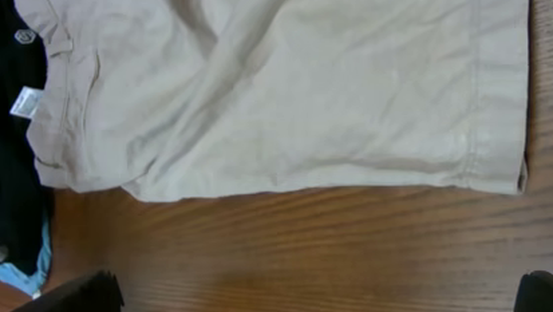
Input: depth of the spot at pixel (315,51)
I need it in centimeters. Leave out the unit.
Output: 30.4
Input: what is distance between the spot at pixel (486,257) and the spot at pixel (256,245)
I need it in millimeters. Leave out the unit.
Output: 188
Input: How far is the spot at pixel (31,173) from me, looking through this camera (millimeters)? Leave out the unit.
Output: 560
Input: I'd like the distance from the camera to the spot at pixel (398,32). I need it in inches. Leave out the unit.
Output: 10.4
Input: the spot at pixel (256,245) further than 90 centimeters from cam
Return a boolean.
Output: false
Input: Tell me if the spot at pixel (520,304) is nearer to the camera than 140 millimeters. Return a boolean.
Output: true
